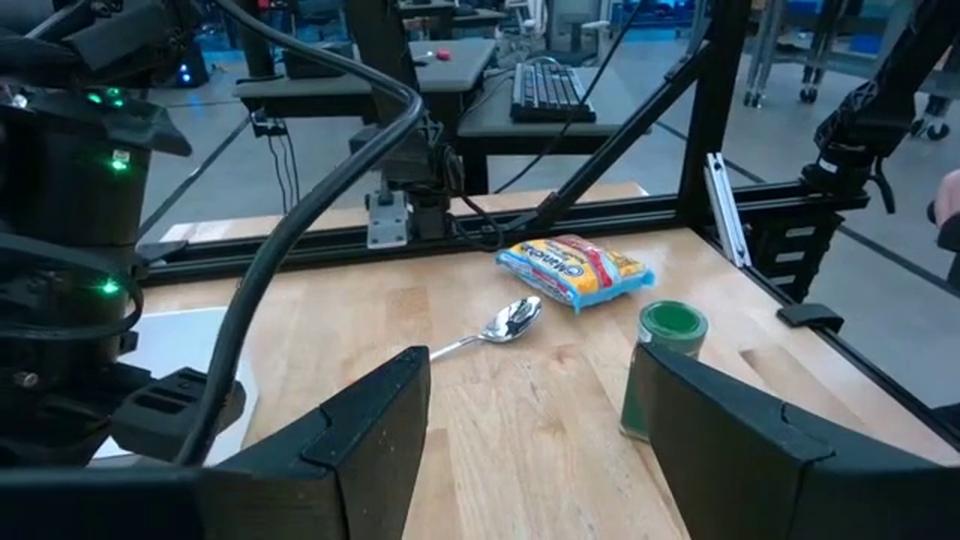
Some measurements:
Find the depth of the spoon at column 512, row 323. Give it in millimetres. Reply in plain English.

It's 478 mm away.

